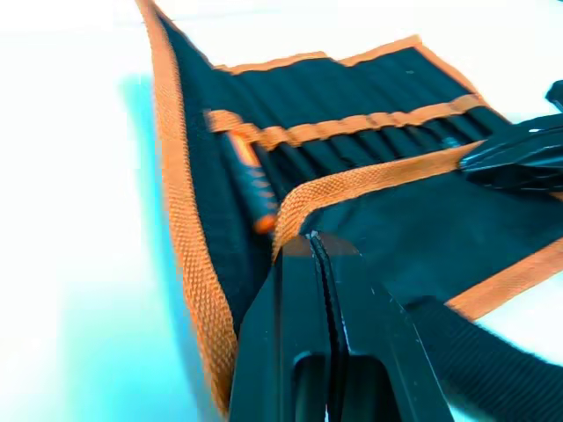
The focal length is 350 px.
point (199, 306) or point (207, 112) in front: Point (199, 306)
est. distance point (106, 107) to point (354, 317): 16.2 centimetres
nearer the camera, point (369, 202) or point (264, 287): Point (264, 287)
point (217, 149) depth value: 12.6 centimetres
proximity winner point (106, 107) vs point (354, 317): Point (354, 317)
